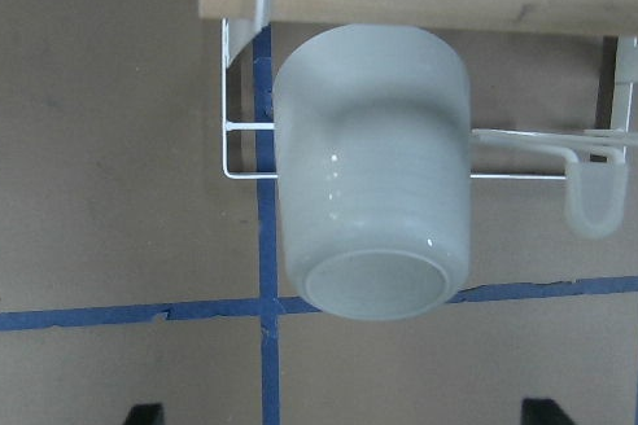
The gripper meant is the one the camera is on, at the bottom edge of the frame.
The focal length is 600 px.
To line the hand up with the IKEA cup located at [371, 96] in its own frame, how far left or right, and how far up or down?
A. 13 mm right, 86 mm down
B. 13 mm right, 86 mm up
B.
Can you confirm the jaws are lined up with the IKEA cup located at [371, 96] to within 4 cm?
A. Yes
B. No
B.
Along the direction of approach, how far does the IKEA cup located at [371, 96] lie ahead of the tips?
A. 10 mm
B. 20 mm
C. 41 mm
C.
